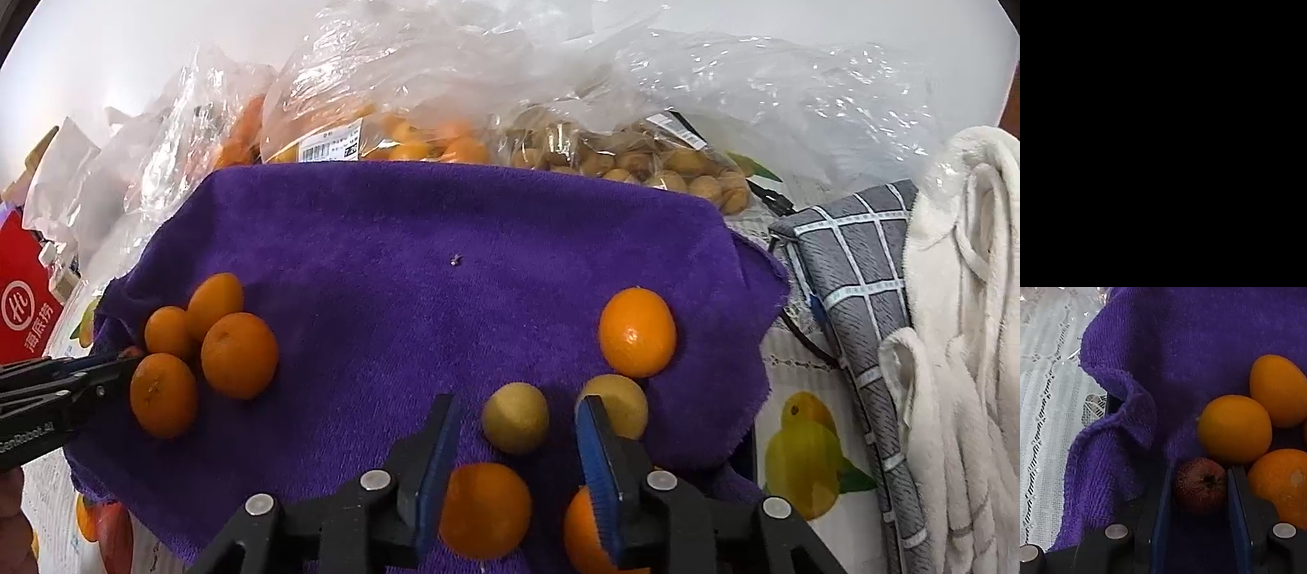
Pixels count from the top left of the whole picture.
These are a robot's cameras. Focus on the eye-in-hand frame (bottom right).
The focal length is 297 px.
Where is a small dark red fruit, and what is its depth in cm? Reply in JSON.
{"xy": [1199, 485], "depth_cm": 11.4}
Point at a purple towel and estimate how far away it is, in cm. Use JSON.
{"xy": [1252, 316], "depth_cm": 19.2}
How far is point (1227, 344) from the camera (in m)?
0.179
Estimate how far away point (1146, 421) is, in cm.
11.8
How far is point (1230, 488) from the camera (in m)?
0.106
